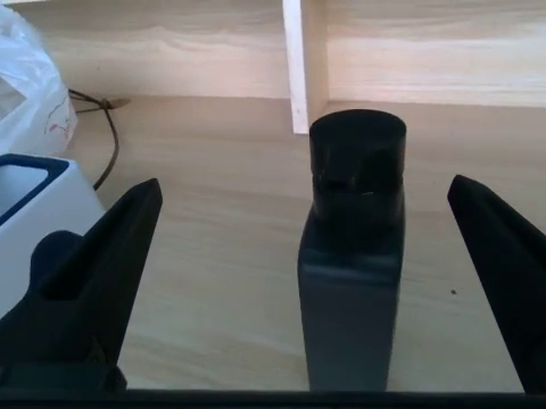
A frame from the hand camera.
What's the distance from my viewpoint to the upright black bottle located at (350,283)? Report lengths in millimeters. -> 126 millimeters
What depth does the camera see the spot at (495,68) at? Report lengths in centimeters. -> 38.4 centimeters
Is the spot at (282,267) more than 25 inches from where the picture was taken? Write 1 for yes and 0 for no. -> 0
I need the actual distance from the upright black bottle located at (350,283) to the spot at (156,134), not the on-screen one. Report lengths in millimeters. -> 416 millimeters
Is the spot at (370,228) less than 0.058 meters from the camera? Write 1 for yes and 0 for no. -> 0
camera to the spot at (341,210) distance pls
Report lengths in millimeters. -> 125 millimeters
